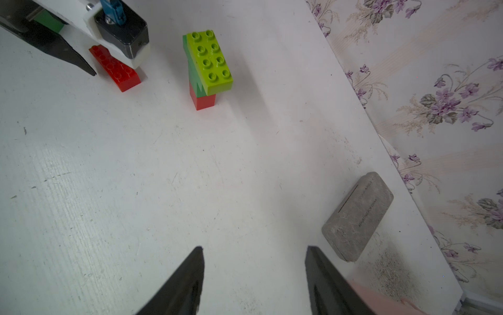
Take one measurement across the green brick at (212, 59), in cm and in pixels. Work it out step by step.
True span ≈ 3.4 cm
Edges: (195, 67), (223, 55)
Span in pixels = √((223 − 195)² + (67 − 55)²) = 30 px
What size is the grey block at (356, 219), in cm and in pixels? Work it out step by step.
True span ≈ 16.5 cm
Edges: (334, 250), (384, 183)
Span in pixels = √((384 − 334)² + (250 − 183)²) = 84 px
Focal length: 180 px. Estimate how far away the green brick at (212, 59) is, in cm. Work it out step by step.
Depth = focal length × true span ÷ span in pixels = 180 × 3.4 ÷ 30 = 20.4 cm
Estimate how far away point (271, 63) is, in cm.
37.9
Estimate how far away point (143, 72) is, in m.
0.290
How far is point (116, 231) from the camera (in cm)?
23.2
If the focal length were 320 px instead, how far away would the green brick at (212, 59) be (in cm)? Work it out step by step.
Depth = focal length × true span ÷ span in pixels = 320 × 3.4 ÷ 30 = 36.3 cm
